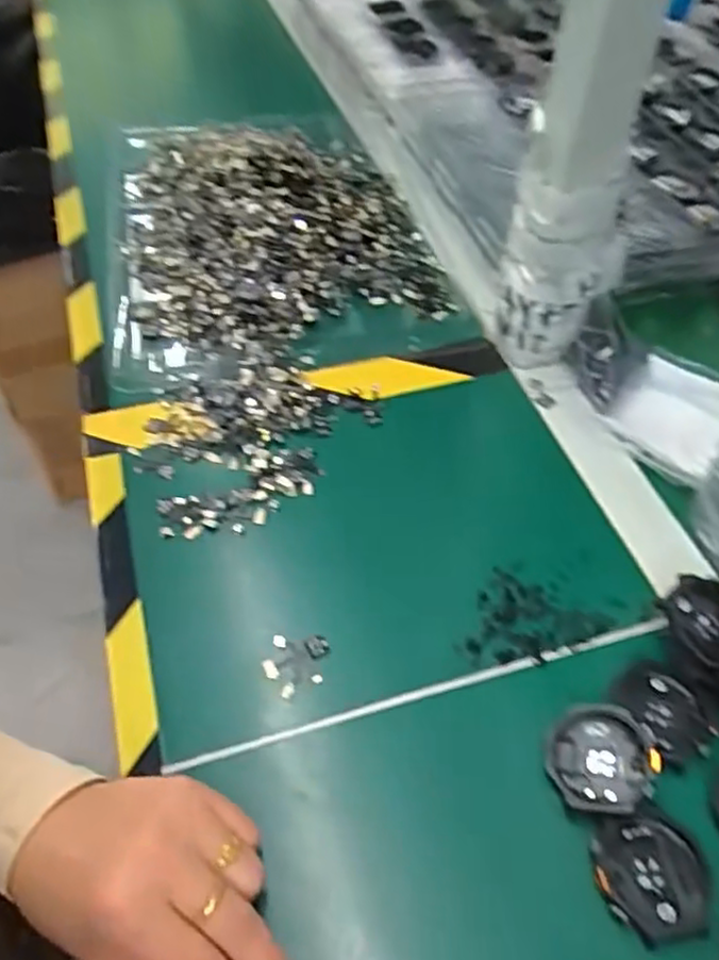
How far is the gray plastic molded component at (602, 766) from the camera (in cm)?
35.3
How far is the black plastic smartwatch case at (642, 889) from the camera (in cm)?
32.6
